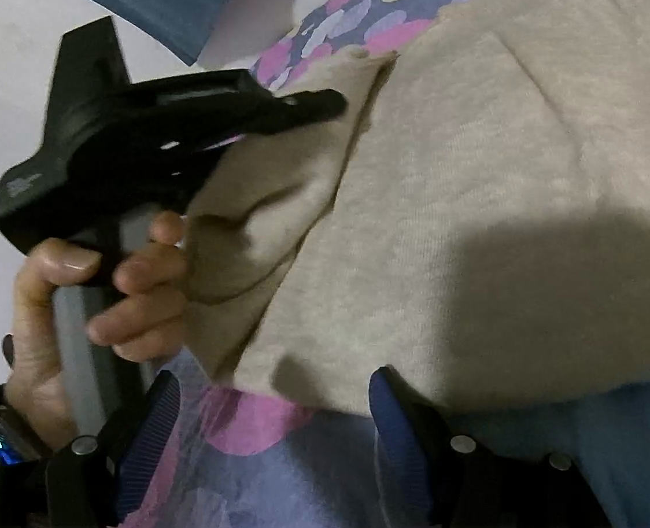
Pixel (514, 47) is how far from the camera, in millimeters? Pixel (514, 47) is at a depth of 152 millimeters.
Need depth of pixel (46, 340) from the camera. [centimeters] From the viewpoint of this photo, pixel (46, 340) is 12.2 centimeters away.
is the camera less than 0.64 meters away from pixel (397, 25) yes
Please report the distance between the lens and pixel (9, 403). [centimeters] Looking through the camera, pixel (9, 403) is about 11.9 centimeters away.
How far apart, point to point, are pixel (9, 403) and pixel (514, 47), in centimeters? A string stretched from pixel (9, 403) to pixel (514, 47) would measure 33.7 centimeters.
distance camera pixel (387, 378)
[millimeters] Relative to the camera, pixel (387, 378) sits at a depth of 107 millimeters.
